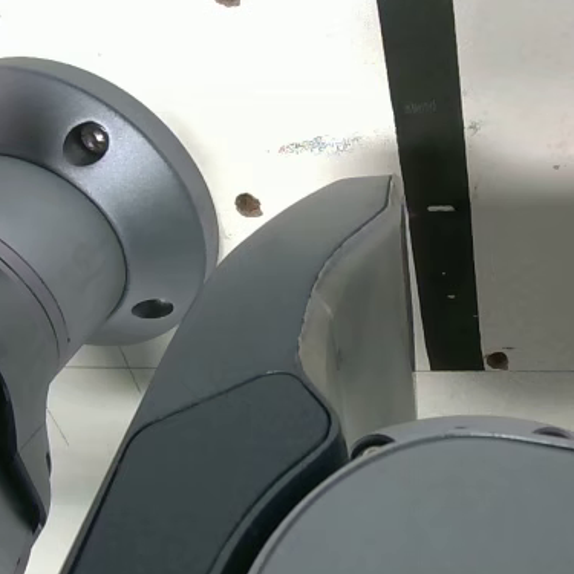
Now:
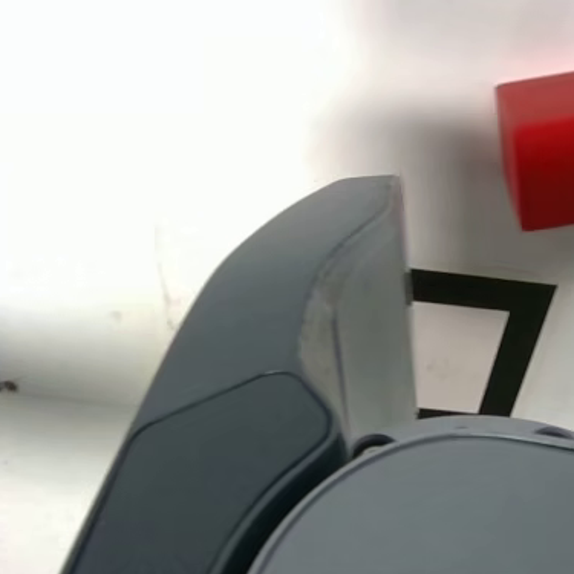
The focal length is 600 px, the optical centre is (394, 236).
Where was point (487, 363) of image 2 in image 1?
out of view
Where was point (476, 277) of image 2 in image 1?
out of view
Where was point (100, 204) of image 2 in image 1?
out of view
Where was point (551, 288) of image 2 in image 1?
out of view
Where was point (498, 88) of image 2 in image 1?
out of view
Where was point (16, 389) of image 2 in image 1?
[504, 364]
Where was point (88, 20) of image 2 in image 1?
out of view
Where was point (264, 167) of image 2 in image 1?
out of view
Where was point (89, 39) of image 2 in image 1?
out of view
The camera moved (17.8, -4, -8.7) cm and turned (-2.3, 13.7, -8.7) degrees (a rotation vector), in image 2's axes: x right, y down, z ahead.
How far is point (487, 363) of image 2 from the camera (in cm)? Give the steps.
Same point in image 1: out of view, so can't triangulate
Depth by eye: about 29.6 cm
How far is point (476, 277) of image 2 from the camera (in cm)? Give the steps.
Same point in image 1: out of view, so can't triangulate
Depth by eye: about 26.7 cm
